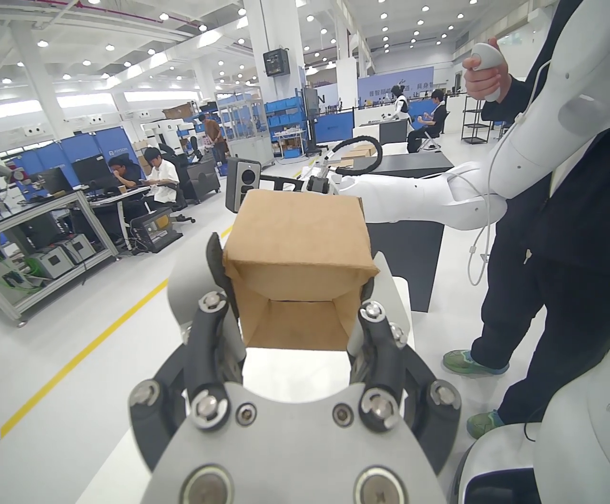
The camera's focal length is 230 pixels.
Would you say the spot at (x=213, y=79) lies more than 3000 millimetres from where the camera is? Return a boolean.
true
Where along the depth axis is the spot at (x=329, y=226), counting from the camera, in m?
approx. 0.122 metres
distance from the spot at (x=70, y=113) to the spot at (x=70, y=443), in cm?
approx. 682.7 centimetres
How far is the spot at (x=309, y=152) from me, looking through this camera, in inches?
approx. 212.1 inches
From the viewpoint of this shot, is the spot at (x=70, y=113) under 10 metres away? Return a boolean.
true
